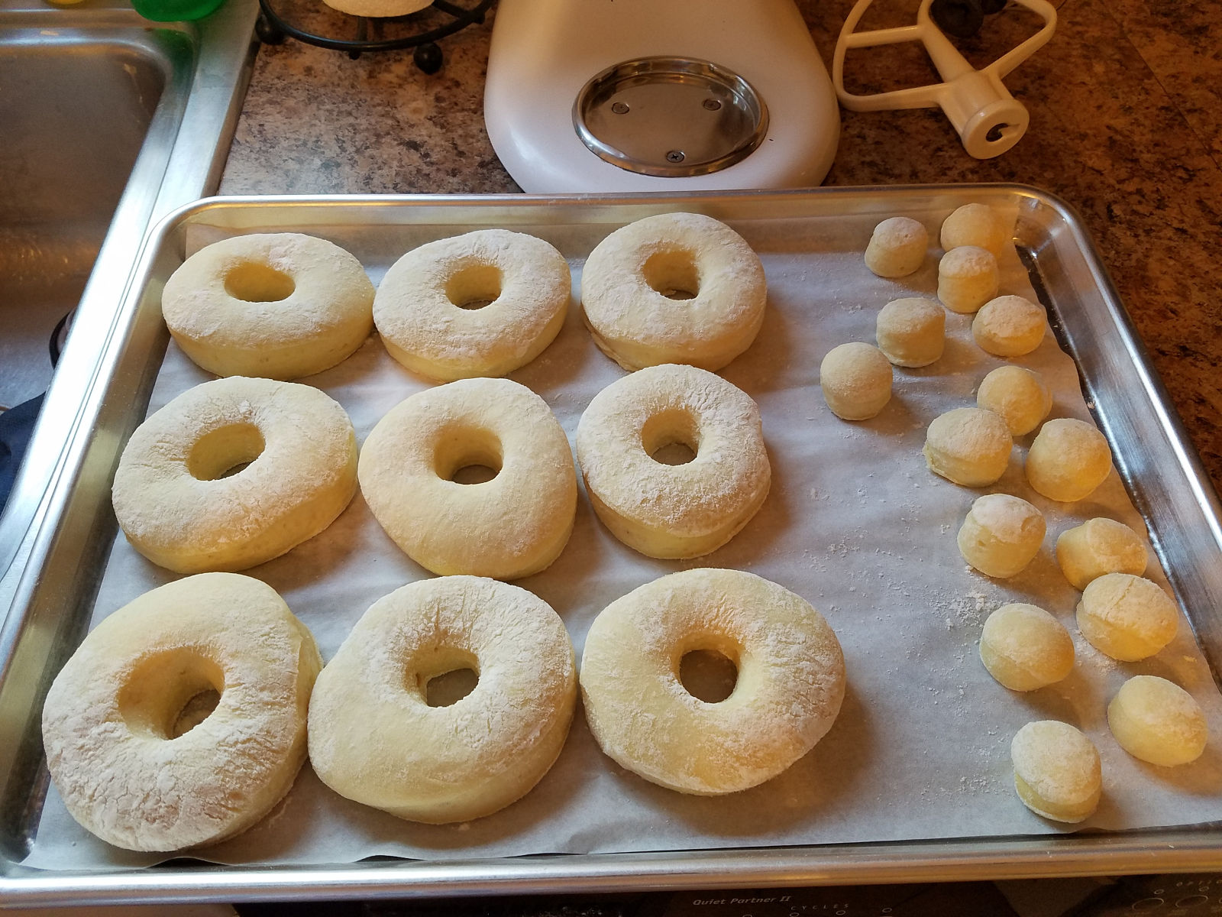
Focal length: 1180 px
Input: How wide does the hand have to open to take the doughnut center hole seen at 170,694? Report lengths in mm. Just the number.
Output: 39
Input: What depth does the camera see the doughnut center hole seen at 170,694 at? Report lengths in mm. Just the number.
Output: 423
